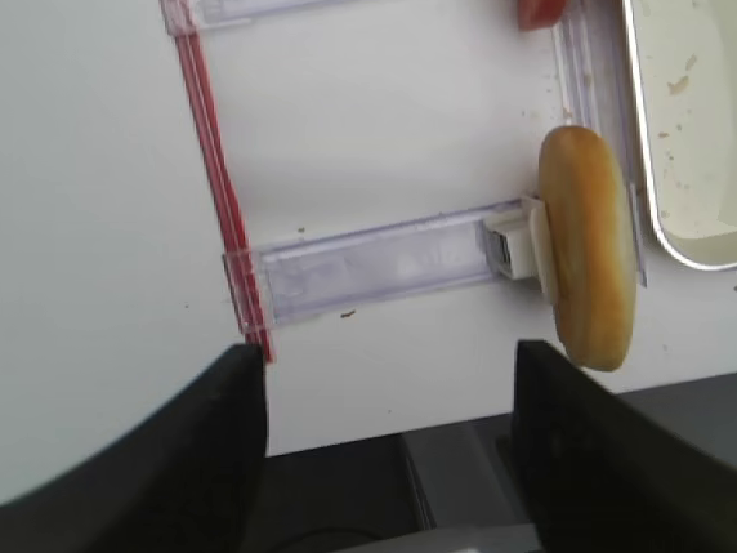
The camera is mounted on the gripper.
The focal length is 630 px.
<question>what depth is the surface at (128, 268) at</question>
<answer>About 11.7 inches</answer>
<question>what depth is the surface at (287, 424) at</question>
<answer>About 12.4 inches</answer>
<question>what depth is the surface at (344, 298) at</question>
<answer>About 11.8 inches</answer>
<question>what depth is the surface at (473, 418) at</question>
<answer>About 12.4 inches</answer>
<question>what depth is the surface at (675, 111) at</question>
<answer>About 11.0 inches</answer>
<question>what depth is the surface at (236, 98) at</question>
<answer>About 11.0 inches</answer>
